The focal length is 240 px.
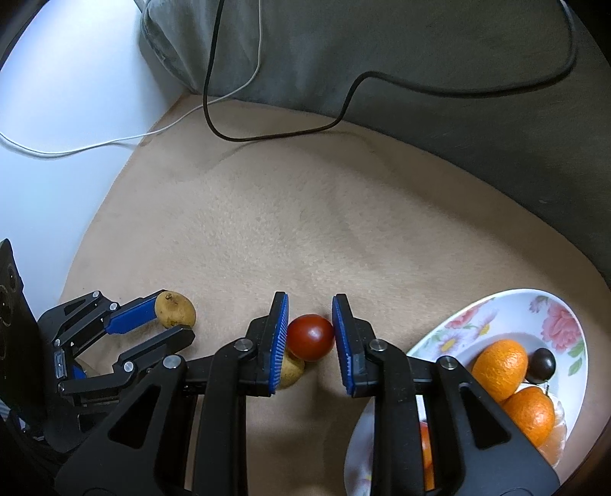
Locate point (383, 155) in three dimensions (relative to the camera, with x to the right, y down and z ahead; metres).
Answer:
(0.061, -0.068, 0.172)

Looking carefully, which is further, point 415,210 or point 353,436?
point 415,210

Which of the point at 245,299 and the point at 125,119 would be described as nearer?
the point at 245,299

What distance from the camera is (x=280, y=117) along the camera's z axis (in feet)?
0.709

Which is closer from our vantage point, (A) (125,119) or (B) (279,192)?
(B) (279,192)

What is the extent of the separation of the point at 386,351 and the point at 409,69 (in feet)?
0.521

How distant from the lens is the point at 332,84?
16.4cm

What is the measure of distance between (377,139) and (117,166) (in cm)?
35.4

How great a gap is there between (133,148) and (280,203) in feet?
0.931

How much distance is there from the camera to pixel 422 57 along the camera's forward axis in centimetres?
9.6

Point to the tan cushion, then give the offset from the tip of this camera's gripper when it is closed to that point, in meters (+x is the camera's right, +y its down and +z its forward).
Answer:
(306, 214), offset (-0.002, -0.056, 0.038)

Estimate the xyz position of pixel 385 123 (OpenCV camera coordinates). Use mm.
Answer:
(64, -97, 168)

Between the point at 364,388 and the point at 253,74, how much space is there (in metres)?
0.272

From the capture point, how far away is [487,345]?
0.095m

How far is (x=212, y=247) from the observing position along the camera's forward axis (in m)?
0.175

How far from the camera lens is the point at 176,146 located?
0.242 metres

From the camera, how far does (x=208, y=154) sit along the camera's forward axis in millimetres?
219

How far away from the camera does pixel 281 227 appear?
16.8 cm

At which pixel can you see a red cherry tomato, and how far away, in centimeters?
[309, 337], 10.6 centimeters

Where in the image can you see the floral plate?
(508, 309)
